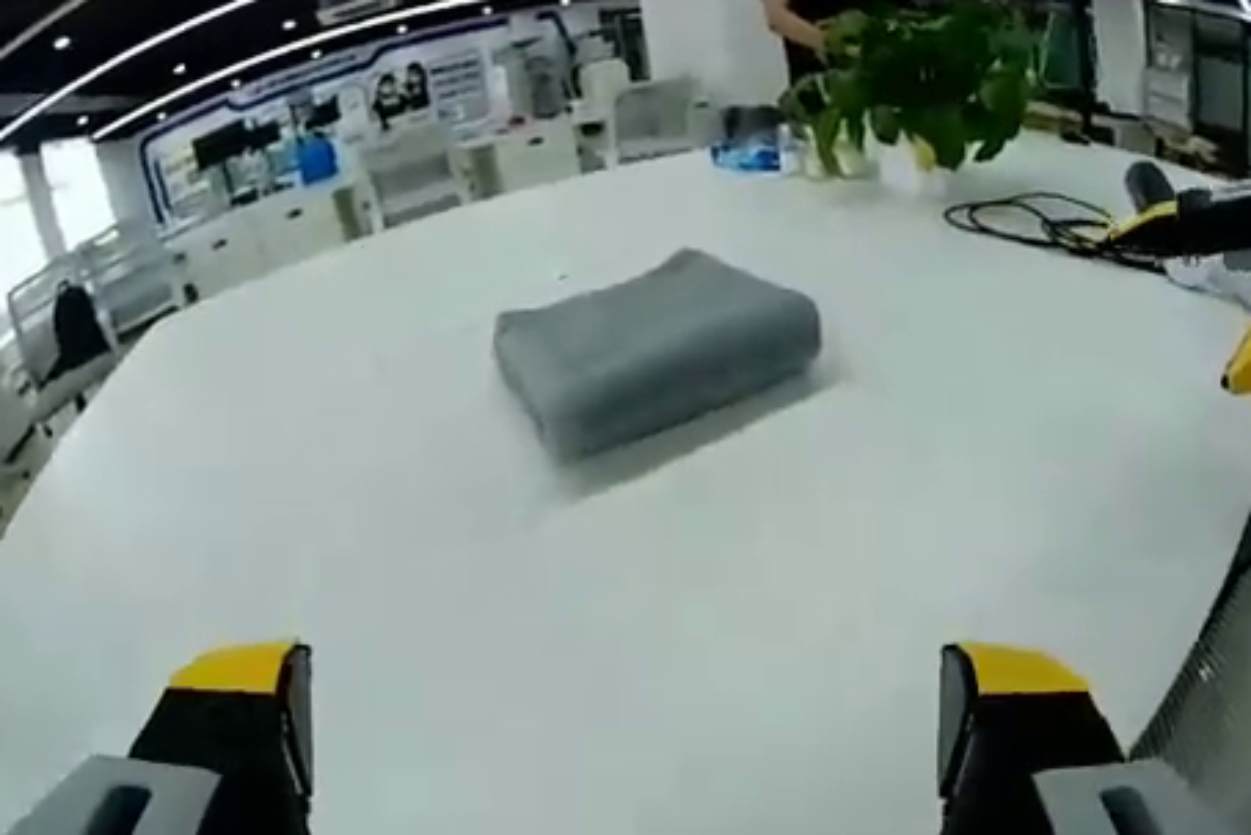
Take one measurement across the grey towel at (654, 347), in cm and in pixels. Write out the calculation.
True size ≈ 19.1 cm
Endpoints: (517, 396), (802, 295)
Size in pixels = √((802 − 517)² + (396 − 295)²) = 302 px
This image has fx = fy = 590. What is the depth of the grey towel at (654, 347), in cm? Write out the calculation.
Depth = focal length × true size / size in pixels = 590 × 19.1 / 302 = 37.3 cm
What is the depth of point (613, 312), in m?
0.404
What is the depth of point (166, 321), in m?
0.846
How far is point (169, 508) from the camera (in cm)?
32.5
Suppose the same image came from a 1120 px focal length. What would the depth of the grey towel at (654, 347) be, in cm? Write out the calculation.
Depth = focal length × true size / size in pixels = 1120 × 19.1 / 302 = 70.8 cm
